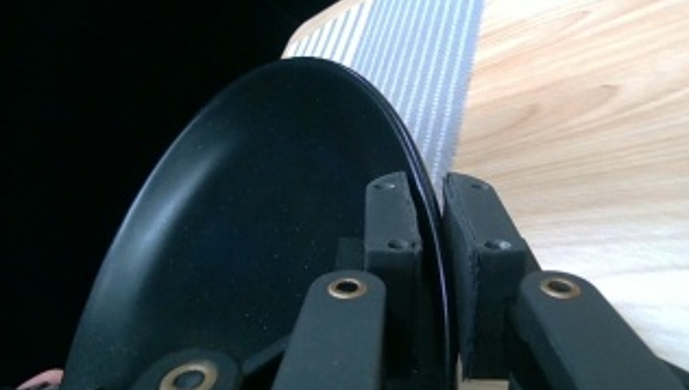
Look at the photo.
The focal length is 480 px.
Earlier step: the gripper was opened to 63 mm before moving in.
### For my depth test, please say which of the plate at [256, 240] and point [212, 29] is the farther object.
Point [212, 29].

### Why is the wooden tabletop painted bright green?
The tabletop isn't green; it is a light, pale wood colour.

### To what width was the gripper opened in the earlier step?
63 mm

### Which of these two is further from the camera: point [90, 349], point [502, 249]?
Point [90, 349].

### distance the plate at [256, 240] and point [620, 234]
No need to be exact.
About 6 inches.

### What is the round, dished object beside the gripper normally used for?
It is normally used for serving or holding food.

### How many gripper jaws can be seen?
Two gripper jaws can be seen.

